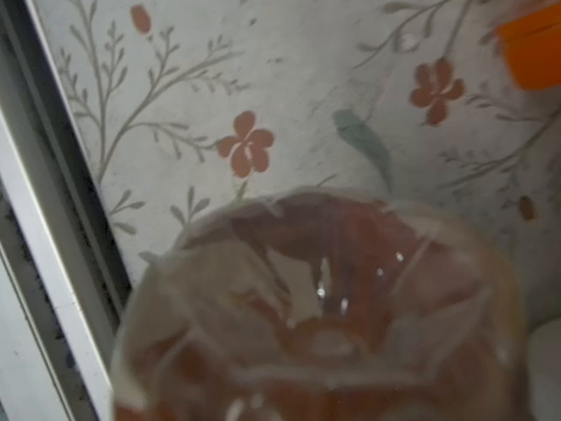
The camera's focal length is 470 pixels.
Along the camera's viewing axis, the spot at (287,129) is 15 cm out.
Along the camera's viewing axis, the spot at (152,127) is 16 cm out.
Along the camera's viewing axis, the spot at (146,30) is 15 cm out.
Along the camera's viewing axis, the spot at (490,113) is 14 cm out.
